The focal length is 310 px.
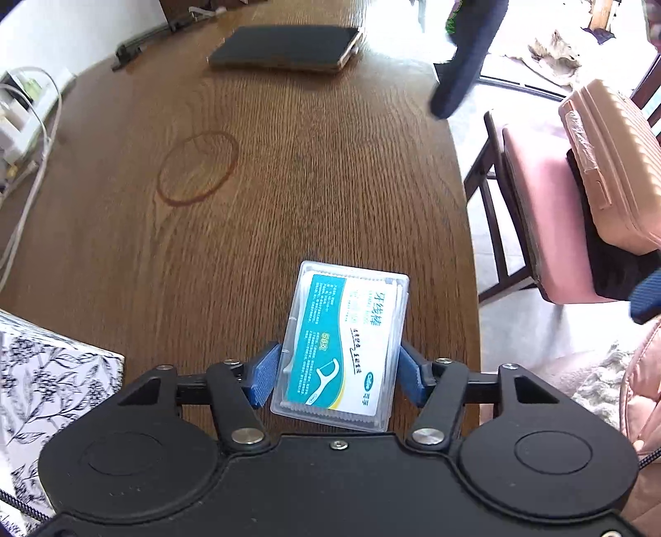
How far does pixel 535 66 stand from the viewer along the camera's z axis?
3.684ft

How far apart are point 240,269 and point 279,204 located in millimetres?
46

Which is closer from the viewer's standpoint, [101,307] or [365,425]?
[365,425]

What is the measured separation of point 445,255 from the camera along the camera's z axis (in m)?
0.164

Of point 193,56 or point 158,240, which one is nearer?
point 158,240

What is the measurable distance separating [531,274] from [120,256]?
0.543 meters

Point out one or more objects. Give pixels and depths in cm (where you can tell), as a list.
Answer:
- dark phone (284,47): 23.0 cm
- pink chair (549,206): 42.5 cm
- clear plastic floss-pick box (345,342)
- ring stain (198,167)

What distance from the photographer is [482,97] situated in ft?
3.597

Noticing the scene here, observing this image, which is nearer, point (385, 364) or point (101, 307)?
point (385, 364)

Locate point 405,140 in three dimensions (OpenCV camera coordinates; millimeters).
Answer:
(44, -90, 192)

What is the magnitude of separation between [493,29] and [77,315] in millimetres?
295

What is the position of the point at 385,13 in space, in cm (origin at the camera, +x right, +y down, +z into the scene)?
(5.4, -30.6, 26.2)

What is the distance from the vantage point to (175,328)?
162mm

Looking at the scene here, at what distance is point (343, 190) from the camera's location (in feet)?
0.593

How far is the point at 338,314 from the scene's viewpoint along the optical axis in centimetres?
12.9

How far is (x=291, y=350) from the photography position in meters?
0.126

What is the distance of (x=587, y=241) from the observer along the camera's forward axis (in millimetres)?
401

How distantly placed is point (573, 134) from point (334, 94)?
427 millimetres
